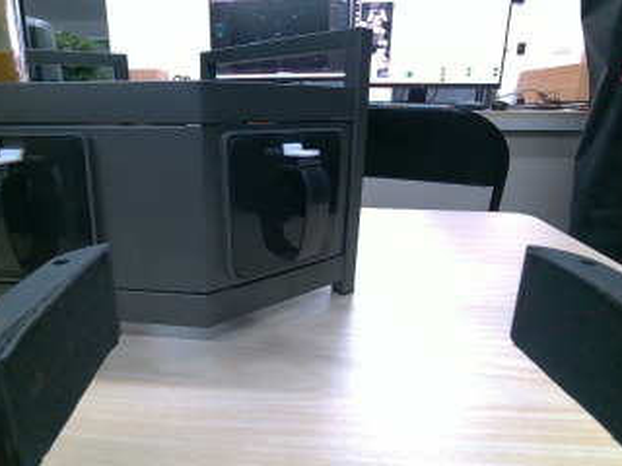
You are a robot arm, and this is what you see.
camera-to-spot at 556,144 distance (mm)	1514
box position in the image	156,117
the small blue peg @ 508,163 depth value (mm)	small blue peg not found
